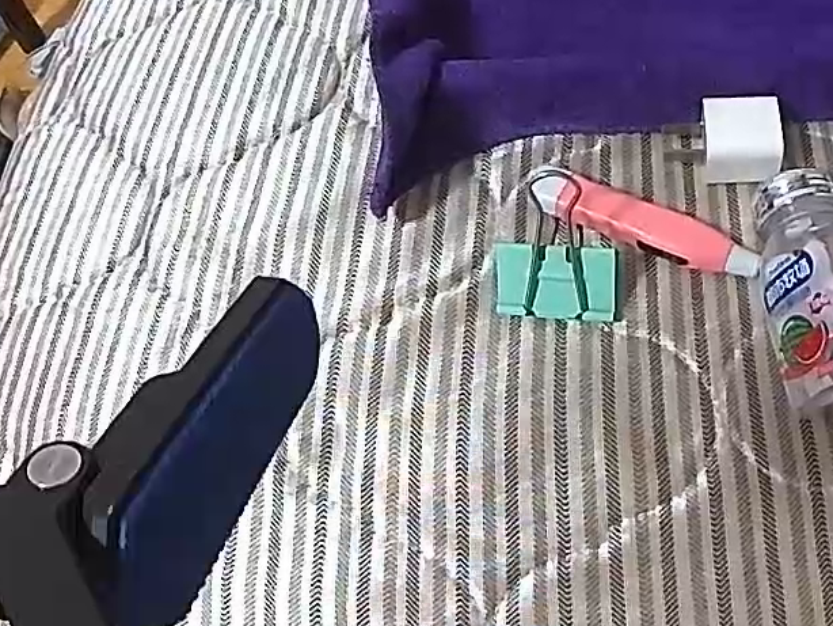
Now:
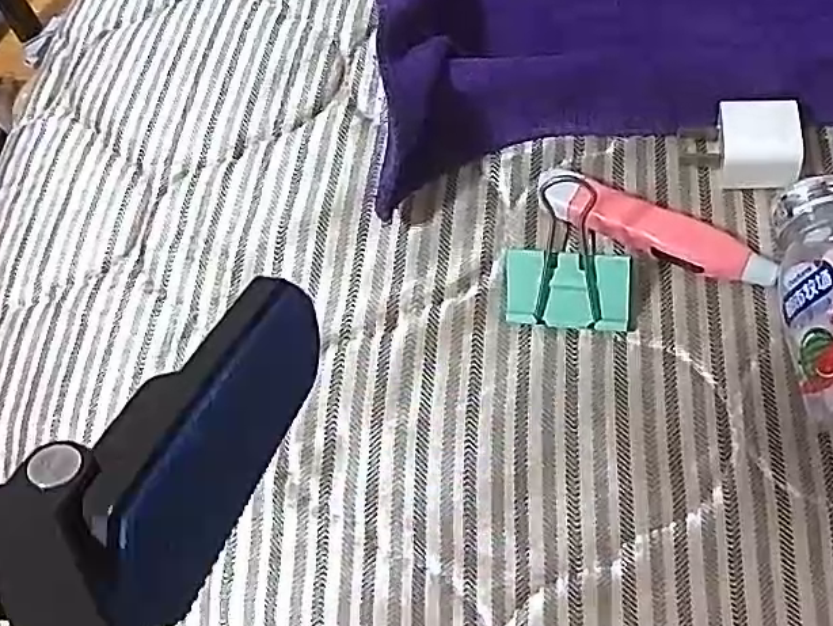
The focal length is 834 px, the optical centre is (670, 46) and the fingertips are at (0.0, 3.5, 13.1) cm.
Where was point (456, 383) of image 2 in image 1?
[448, 374]
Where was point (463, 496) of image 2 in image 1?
[455, 482]
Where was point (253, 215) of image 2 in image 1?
[252, 215]
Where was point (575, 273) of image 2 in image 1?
[563, 266]
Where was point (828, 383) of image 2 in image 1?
[807, 369]
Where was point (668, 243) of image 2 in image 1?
[653, 236]
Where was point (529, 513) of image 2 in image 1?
[519, 498]
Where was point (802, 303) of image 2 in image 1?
[782, 292]
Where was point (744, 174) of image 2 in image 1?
[726, 169]
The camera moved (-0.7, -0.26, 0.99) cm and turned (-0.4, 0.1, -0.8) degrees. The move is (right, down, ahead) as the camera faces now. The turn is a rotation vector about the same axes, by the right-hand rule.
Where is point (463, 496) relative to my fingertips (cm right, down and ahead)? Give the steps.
Match in image 1: (455, 482)
Lens distortion: too large to triangulate
Depth: about 22.8 cm
Right of the camera: about -6.5 cm
Down from the camera: about 14.0 cm
Offset = (right, down, depth) - fingertips = (-6.5, 14.0, 22.8) - (0.0, 3.5, 13.1) = (-6.5, 10.5, 9.7) cm
Between the fingers? no
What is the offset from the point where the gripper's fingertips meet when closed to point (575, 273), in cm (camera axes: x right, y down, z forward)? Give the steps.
Match in image 1: (563, 266)
Lens distortion: too large to triangulate
Depth: about 27.0 cm
Right of the camera: about -3.2 cm
Down from the camera: about 7.6 cm
Offset = (right, down, depth) - fingertips = (-3.2, 7.6, 27.0) - (0.0, 3.5, 13.1) = (-3.2, 4.1, 13.9) cm
Between the fingers? no
